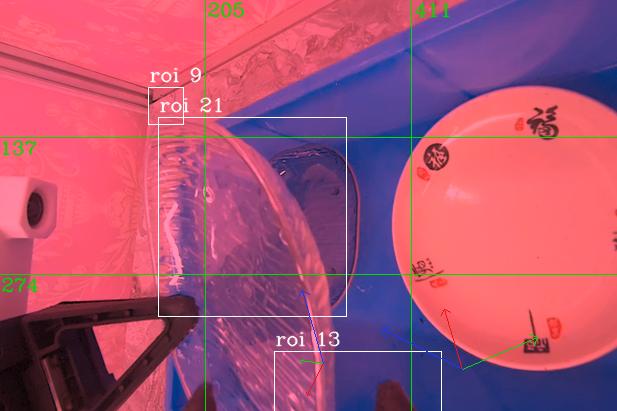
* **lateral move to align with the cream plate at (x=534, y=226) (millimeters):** right 143
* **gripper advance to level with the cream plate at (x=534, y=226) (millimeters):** 136
